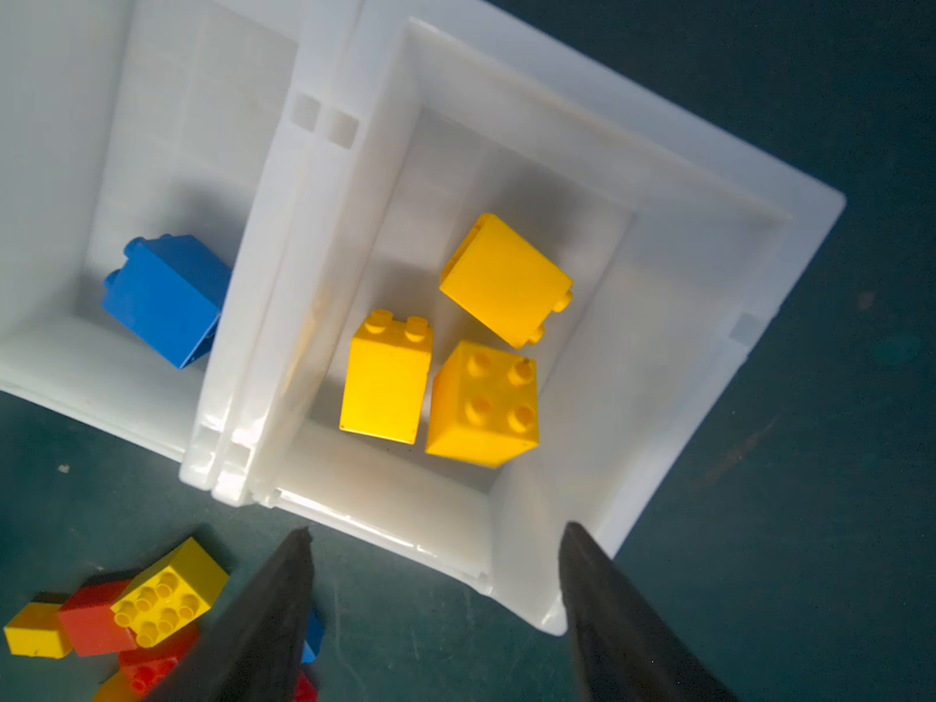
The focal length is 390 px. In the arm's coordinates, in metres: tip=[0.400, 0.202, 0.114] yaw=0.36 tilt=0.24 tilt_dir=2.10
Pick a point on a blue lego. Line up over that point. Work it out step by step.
Blue lego: at (165, 296)
Spot straight below the gripper: (431, 434)
Error right in the picture ≈ -0.104 m
Error up in the picture ≈ 0.051 m
Picture right, in the arm's axes = (cos(yaw), sin(yaw)) = (cos(0.36), sin(0.36)) = (0.936, 0.352)
Picture up, in the arm's axes = (-sin(yaw), cos(yaw)) = (-0.352, 0.936)
Move = error right × picture right + error up × picture up = -0.104 × (0.936, 0.352) + 0.051 × (-0.352, 0.936) = (-0.115, 0.011) m
Target = tip + move = (0.400, 0.202) + (-0.115, 0.011) = (0.285, 0.213) m
Distance to move = √((-0.115)² + 0.011²) = 0.116 m
Already lined up (within 0.02 m)? 0.116 ≥ 0.02, so no
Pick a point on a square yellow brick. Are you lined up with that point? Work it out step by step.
Square yellow brick: at (169, 595)
Spot straight below the gripper: (431, 434)
Error right in the picture ≈ -0.140 m
Error up in the picture ≈ -0.103 m
Picture right, in the arm's axes = (cos(yaw), sin(yaw)) = (cos(0.36), sin(0.36)) = (0.936, 0.352)
Picture up, in the arm's axes = (-sin(yaw), cos(yaw)) = (-0.352, 0.936)
Move = error right × picture right + error up × picture up = -0.140 × (0.936, 0.352) + (-0.103) × (-0.352, 0.936) = (-0.095, -0.146) m
Target = tip + move = (0.400, 0.202) + (-0.095, -0.146) = (0.305, 0.056) m
Distance to move = √((-0.095)² + (-0.146)²) = 0.174 m
Lined up (within 0.02 m)? 0.174 ≥ 0.02, so no
